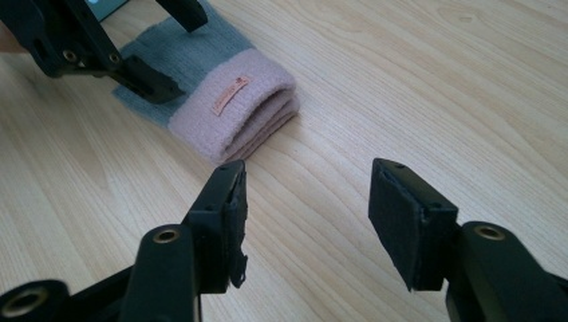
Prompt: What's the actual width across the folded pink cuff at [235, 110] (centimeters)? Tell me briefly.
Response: The real-world width of the folded pink cuff at [235, 110] is close to 7.7 cm.

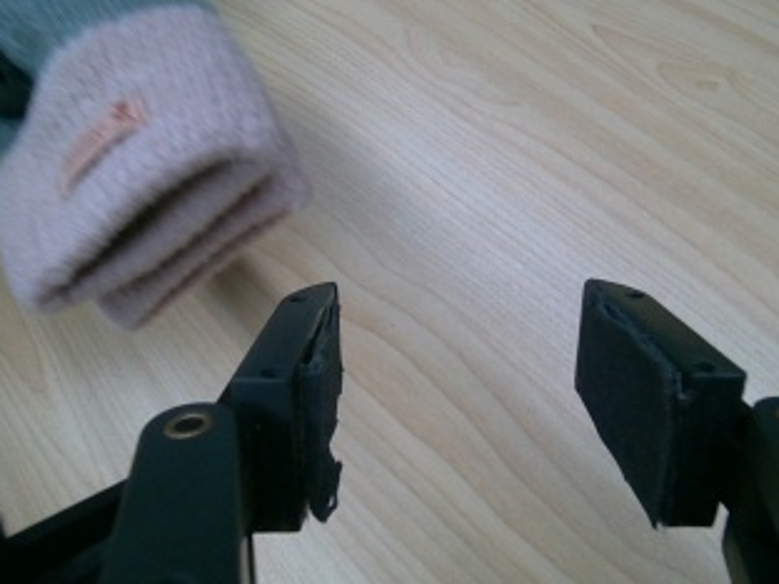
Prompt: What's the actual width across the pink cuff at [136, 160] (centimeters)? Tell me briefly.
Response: The real-world width of the pink cuff at [136, 160] is close to 8.1 cm.

